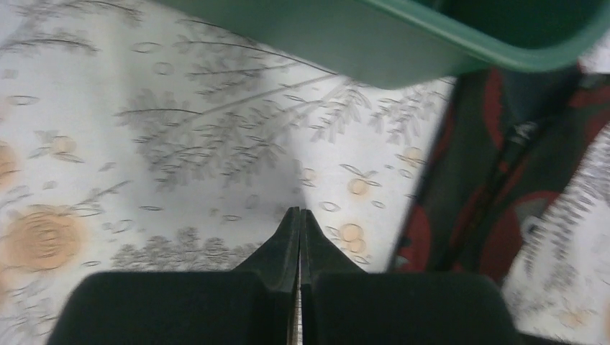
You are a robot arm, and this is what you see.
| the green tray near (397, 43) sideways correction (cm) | 3 right |
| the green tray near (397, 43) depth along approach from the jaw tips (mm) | 10 |
